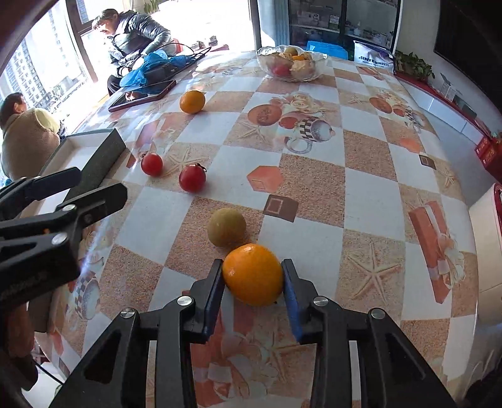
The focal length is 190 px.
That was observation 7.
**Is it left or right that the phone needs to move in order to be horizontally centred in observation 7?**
right

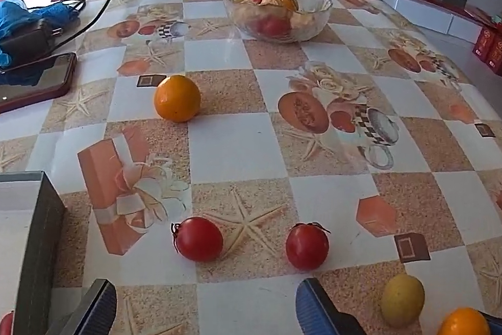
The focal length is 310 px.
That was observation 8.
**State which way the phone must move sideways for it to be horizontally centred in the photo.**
right

